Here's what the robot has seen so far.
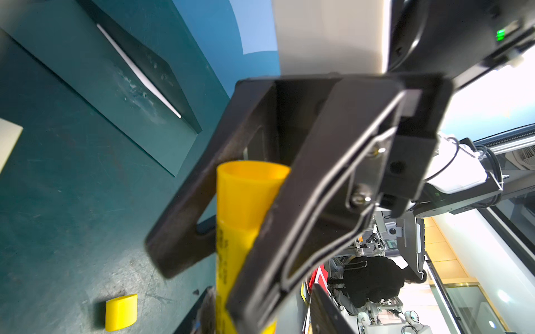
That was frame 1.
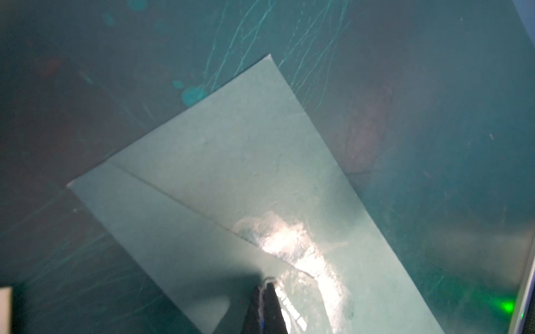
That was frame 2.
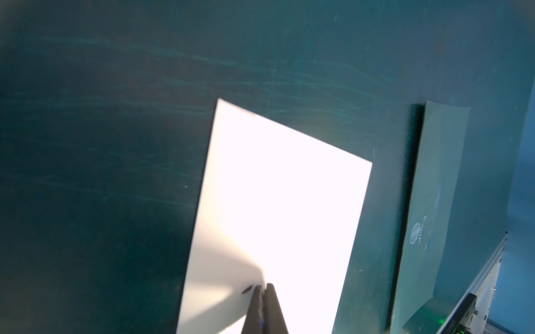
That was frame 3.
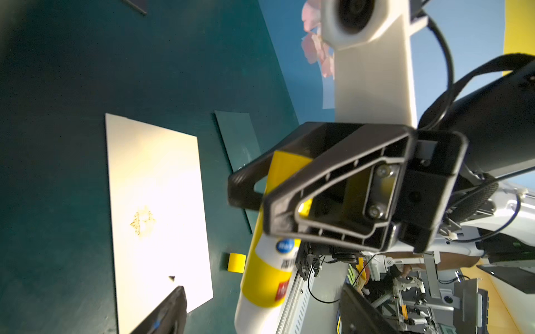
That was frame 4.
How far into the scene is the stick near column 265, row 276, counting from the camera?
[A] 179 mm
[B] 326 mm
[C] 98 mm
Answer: [C]
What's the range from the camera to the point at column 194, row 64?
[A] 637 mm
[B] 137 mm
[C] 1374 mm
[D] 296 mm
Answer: [D]
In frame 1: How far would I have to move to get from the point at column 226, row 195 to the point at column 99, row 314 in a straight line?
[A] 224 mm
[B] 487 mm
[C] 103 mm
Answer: [A]
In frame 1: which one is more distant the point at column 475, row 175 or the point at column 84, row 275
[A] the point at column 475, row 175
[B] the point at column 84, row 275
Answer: [A]
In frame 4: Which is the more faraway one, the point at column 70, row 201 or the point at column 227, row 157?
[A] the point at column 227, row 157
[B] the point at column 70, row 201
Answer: [A]
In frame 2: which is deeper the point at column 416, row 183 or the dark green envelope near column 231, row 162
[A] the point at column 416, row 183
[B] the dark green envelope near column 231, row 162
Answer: [A]
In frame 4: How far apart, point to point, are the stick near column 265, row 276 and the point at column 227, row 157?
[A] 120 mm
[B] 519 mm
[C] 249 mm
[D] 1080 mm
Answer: [C]
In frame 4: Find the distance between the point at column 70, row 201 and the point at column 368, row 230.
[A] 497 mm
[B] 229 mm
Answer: [B]
